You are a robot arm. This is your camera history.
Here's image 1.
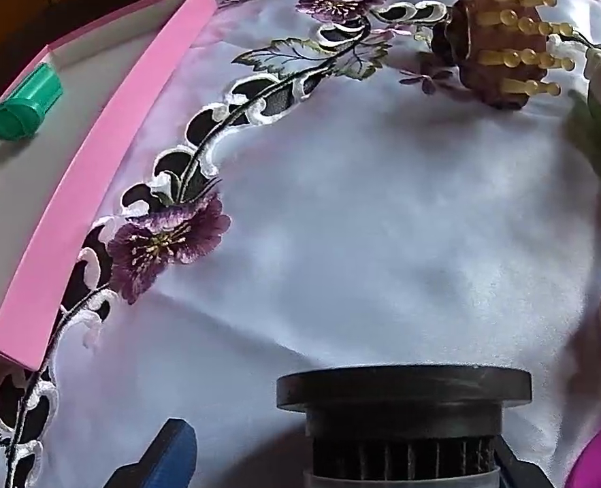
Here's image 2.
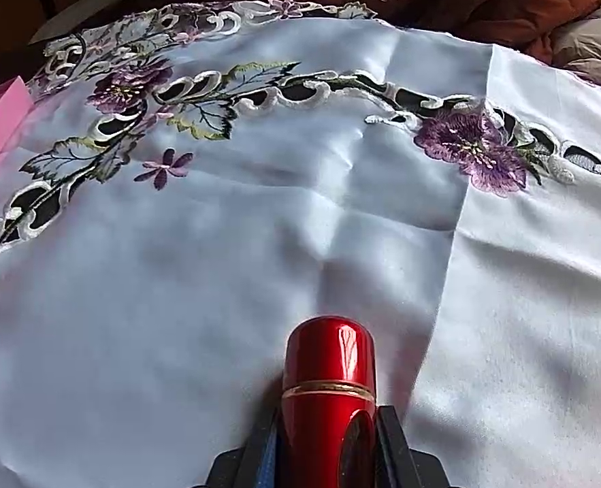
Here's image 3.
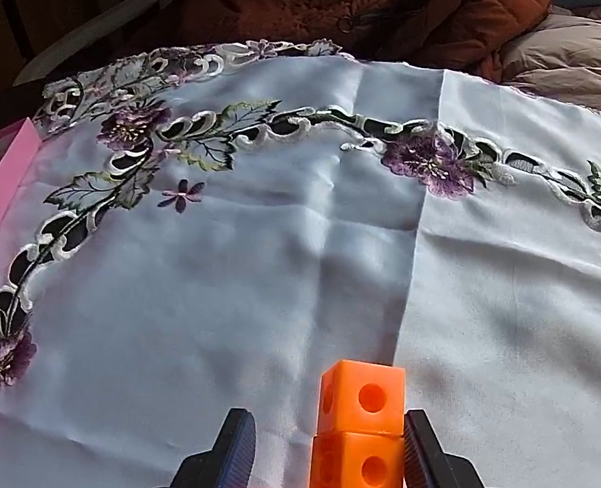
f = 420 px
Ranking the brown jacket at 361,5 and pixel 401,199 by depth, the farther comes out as the brown jacket at 361,5.
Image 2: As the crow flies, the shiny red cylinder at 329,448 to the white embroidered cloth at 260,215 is 98 mm.
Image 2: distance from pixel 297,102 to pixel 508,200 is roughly 116 mm
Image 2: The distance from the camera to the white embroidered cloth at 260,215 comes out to 166 mm.
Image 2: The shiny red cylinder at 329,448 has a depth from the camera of 92 mm.
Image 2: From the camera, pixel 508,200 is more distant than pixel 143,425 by 50 mm.
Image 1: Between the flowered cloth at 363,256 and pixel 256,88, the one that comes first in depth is the flowered cloth at 363,256.
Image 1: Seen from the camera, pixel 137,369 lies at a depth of 138 mm.
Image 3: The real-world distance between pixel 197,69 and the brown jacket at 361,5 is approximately 296 mm.
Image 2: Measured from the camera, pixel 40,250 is 173 mm away.
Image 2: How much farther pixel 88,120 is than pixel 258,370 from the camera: 115 mm.
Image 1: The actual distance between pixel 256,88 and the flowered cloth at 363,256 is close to 126 mm.
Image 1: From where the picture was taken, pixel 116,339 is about 151 mm away.
